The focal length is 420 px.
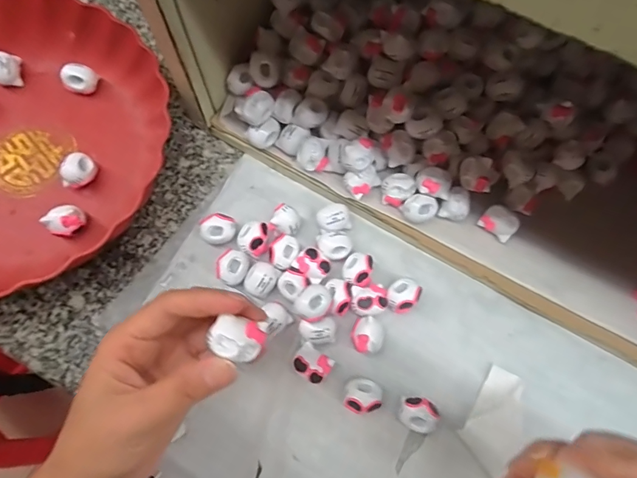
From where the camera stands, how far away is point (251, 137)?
0.321m

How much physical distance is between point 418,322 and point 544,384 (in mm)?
96

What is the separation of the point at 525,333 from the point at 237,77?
286 millimetres

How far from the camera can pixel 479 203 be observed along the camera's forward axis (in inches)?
12.41

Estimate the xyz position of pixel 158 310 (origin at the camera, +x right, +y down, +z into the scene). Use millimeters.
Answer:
(-77, 34, 203)

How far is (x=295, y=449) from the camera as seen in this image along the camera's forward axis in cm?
27.4

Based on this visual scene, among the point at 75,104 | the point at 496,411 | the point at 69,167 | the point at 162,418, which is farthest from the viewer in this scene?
the point at 75,104

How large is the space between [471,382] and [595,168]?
0.195m

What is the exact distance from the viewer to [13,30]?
0.359 m

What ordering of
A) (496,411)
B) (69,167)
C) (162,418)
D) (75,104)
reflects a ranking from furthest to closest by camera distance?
1. (75,104)
2. (69,167)
3. (496,411)
4. (162,418)

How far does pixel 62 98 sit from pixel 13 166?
0.236 feet

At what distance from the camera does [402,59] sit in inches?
11.66

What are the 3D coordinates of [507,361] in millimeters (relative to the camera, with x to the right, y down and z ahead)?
(136, 88, 293)

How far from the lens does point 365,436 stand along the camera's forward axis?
28.0 centimetres

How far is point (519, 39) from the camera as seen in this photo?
0.286 meters

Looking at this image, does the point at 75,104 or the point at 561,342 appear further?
the point at 75,104

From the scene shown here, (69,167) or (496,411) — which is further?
(69,167)

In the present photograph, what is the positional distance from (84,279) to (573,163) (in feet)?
1.216

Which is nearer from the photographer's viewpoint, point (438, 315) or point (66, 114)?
point (438, 315)

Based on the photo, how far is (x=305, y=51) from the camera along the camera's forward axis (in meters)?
0.306

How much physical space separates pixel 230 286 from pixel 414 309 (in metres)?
0.136

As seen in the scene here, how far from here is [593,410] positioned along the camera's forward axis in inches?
11.07

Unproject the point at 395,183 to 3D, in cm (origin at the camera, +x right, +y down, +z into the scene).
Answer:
(5.7, -4.1, 30.2)
